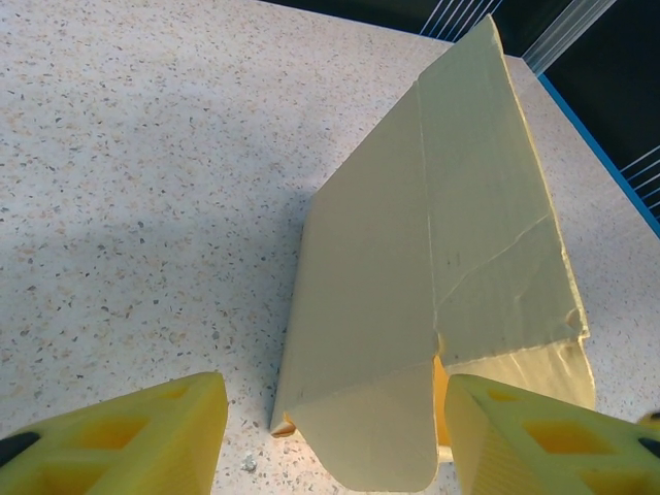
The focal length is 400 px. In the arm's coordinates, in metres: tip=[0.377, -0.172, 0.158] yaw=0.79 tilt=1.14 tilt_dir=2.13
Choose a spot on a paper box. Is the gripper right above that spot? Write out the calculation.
Paper box: at (433, 258)
Going straight down, the gripper lands at: (208, 463)
Gap right in the picture: about 0.041 m
Gap up in the picture: about 0.054 m
Picture right, in the arm's axes = (cos(yaw), sin(yaw)) = (cos(0.79), sin(0.79)) = (0.704, 0.710)
Picture up, in the arm's axes = (-sin(yaw), cos(yaw)) = (-0.710, 0.704)
Move = gap right * picture right + gap up * picture up = 0.041 * (0.704, 0.710) + 0.054 * (-0.710, 0.704) = (-0.009, 0.067) m
Target = tip + move = (0.377, -0.172) + (-0.009, 0.067) = (0.368, -0.105) m
Distance to move = sqrt((-0.009)^2 + 0.067^2) = 0.068 m
Lined up (within 0.02 m)? 0.068 >= 0.02, so no
